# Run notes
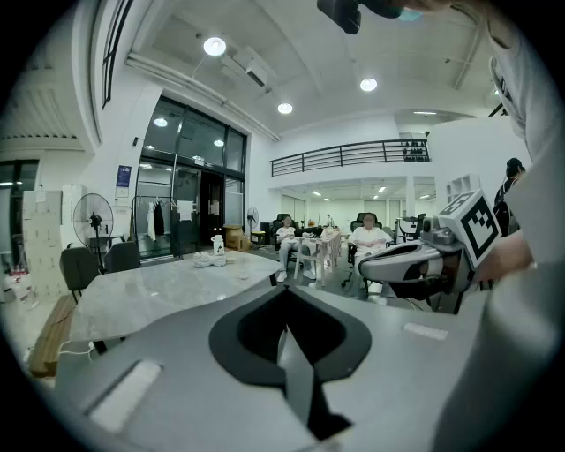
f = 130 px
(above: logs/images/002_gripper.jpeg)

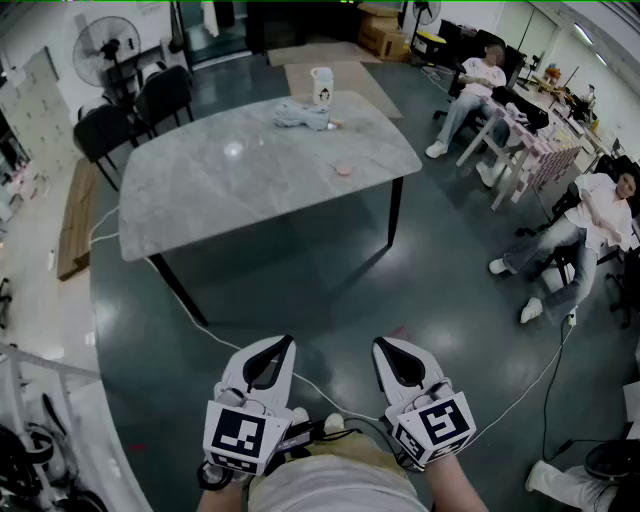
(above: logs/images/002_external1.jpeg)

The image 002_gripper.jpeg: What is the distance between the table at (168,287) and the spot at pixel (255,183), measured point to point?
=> about 4.91 m
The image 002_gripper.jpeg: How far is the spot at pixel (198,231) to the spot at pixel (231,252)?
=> about 3.10 m
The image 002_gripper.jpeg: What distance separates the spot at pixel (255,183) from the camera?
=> about 5.00 m
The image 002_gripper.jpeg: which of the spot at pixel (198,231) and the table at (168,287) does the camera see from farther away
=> the spot at pixel (198,231)
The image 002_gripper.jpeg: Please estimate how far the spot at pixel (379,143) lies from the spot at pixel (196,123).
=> about 5.84 m
